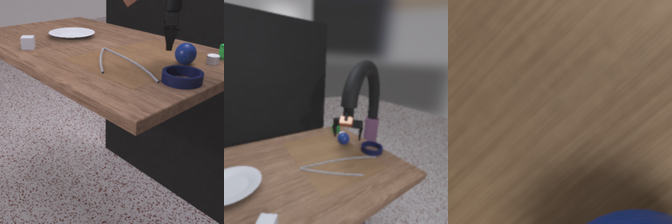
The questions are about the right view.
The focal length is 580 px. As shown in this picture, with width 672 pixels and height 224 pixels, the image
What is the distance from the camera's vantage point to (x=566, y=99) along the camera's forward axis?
0.572 feet

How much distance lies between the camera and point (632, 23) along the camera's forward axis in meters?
0.163

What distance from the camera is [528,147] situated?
18.3cm

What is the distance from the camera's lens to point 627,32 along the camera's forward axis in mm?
164
